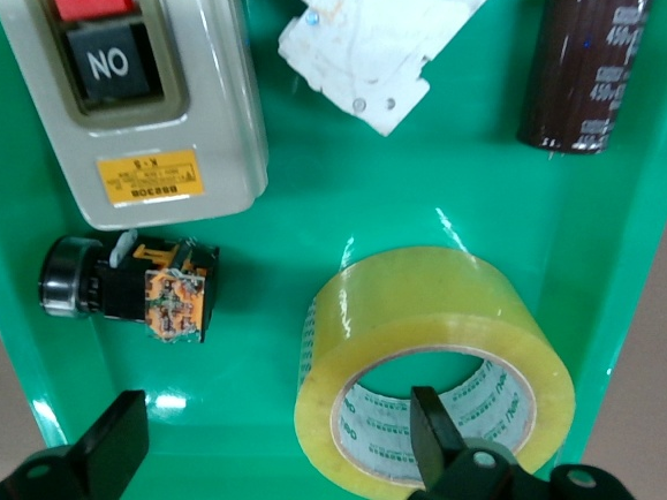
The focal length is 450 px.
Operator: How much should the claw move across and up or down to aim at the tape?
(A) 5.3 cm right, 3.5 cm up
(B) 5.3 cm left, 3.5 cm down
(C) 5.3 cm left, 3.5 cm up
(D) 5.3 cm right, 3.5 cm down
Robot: A
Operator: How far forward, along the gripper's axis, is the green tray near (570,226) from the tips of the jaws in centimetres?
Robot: 2.7 cm
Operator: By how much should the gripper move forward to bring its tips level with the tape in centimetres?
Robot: 0.7 cm
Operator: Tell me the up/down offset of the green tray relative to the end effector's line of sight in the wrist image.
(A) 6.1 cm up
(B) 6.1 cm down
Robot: A
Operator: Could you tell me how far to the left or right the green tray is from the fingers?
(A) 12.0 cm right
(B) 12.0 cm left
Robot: A
